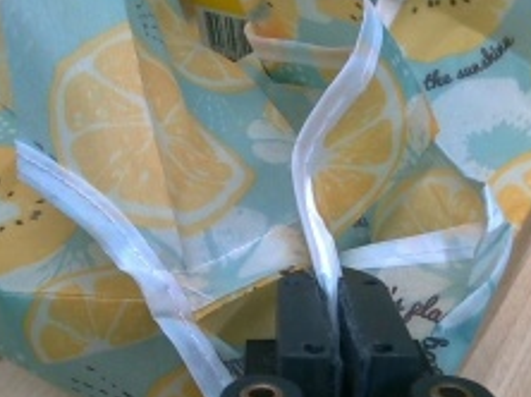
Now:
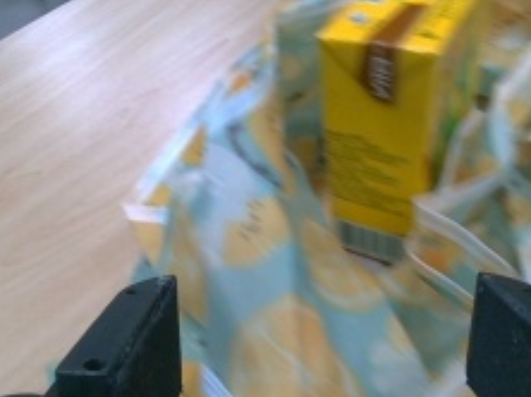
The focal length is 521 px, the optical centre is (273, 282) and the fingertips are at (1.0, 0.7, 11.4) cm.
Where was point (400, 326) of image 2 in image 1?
[277, 111]
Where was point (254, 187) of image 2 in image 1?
out of view
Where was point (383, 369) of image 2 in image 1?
[266, 143]
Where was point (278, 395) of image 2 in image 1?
[121, 144]
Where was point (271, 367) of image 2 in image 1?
[108, 111]
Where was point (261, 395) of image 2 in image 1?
[97, 148]
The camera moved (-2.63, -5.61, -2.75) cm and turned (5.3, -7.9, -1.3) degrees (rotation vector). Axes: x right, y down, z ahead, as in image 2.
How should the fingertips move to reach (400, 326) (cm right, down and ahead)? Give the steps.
Match in image 1: (277, 111)
Lens distortion: small
Without the rotation = (277, 111) rotated by (-5.3, 7.9, 1.3) degrees = (352, 162)
Shift in y = 162 − 326 = -164 px
Pixels from centre = 162 − 282 = -120 px
Depth = (focal length × move down − pixels from centre × move ahead) / shift = (521 × (-5.61) − (-120) × (-2.75)) / (-164) = (-2922.81 − 330) / (-164) = -3252.81 / (-164) = 19.8 cm
Right of the camera = (x − centre x) × depth / focal length = (400 − 273) × 19.8 / 521 = 4.8 cm
Down from the camera = (y − centre y) × depth / focal length = (326 − 282) × 19.8 / 521 = 1.7 cm
From the fingertips = (right, down, depth) − fingertips = (4.8, 1.7, 19.8) − (1.0, 0.7, 11.4) = (3.8, 1.0, 8.4) cm
Is that point where the fingertips would close? no
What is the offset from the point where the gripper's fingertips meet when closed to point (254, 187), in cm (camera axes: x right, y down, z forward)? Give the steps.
Match in image 1: out of view, so can't triangulate
Depth ≈ 18.5 cm
Right of the camera = (x − centre x) × depth / focal length = (254 − 273) × 18.5 / 521 = -0.7 cm
Down from the camera = (y − centre y) × depth / focal length = (187 − 282) × 18.5 / 521 = -3.4 cm
From the fingertips = (right, down, depth) − fingertips = (-0.7, -3.4, 18.5) − (1.0, 0.7, 11.4) = (-1.7, -4.1, 7.1) cm
Is that point where the fingertips would close? no
